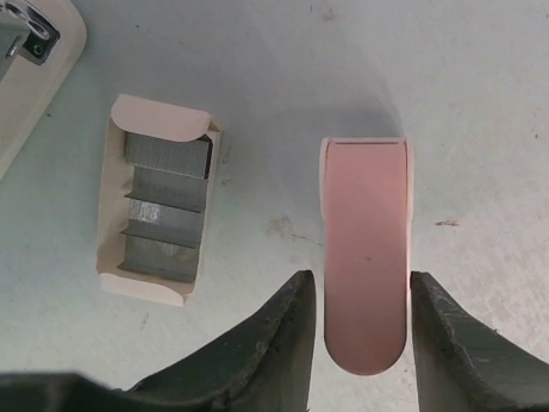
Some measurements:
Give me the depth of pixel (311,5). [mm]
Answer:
159
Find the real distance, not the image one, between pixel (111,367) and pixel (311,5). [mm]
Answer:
150
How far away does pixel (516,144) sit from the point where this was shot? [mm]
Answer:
155
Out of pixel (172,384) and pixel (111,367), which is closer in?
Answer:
pixel (172,384)
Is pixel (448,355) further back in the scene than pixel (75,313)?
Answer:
no
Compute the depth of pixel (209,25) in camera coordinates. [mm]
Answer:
167
